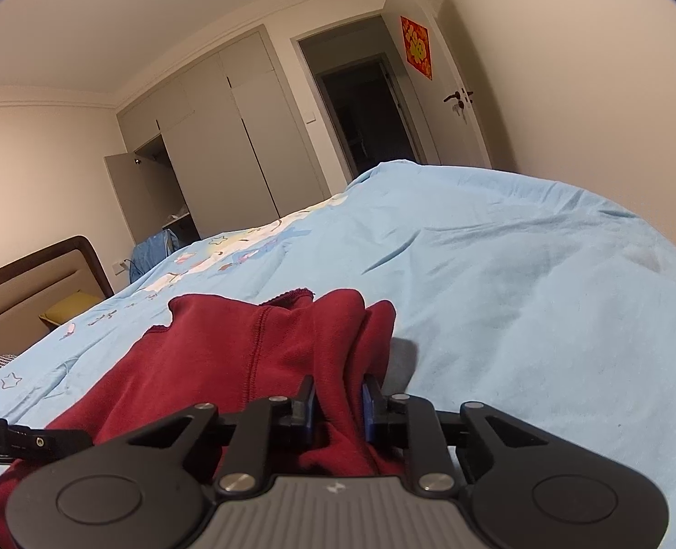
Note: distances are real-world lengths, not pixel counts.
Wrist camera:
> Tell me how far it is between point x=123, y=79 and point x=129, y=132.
0.61 m.
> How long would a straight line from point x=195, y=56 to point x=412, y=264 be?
3.37 m.
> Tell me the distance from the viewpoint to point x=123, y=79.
2.53 m.
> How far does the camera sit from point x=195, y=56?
2.53 m.
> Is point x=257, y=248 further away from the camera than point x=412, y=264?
Yes.
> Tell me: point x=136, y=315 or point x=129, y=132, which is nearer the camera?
Point x=136, y=315.
